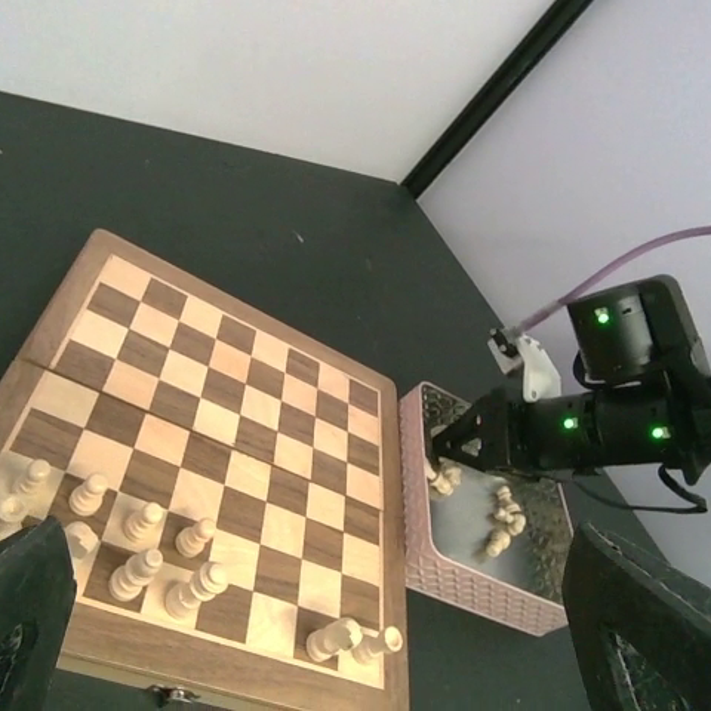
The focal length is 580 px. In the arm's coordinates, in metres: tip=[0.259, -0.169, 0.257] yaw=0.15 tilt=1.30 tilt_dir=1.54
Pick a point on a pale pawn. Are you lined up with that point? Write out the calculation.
Pale pawn: pixel (88, 495)
Spot straight below the gripper: below the picture
Offset right in the picture ≈ -0.010 m
Offset up in the picture ≈ 0.117 m
Picture right, in the arm's axes = (cos(yaw), sin(yaw)) = (cos(0.15), sin(0.15)) = (0.989, 0.149)
Picture up, in the arm's axes = (-sin(yaw), cos(yaw)) = (-0.149, 0.989)
Move = offset right × picture right + offset up × picture up = -0.010 × (0.989, 0.149) + 0.117 × (-0.149, 0.989) = (-0.027, 0.114) m
Goal = tip + move = (0.259, -0.169) + (-0.027, 0.114) = (0.232, -0.055) m
Length of the move = √((-0.027)² + 0.114²) = 0.117 m
Lined up (within 0.02 m)? 0.117 ≥ 0.02, so no
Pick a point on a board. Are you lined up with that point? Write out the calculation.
Board: pixel (151, 381)
Spot straight below the gripper: below the picture
Offset right in the picture ≈ 0.007 m
Offset up in the picture ≈ 0.215 m
Picture right, in the arm's axes = (cos(yaw), sin(yaw)) = (cos(0.15), sin(0.15)) = (0.989, 0.149)
Picture up, in the arm's axes = (-sin(yaw), cos(yaw)) = (-0.149, 0.989)
Move = offset right × picture right + offset up × picture up = 0.007 × (0.989, 0.149) + 0.215 × (-0.149, 0.989) = (-0.025, 0.214) m
Goal = tip + move = (0.259, -0.169) + (-0.025, 0.214) = (0.234, 0.045) m
Length of the move = √((-0.025)² + 0.214²) = 0.215 m
Lined up (within 0.02 m)? 0.215 ≥ 0.02, so no
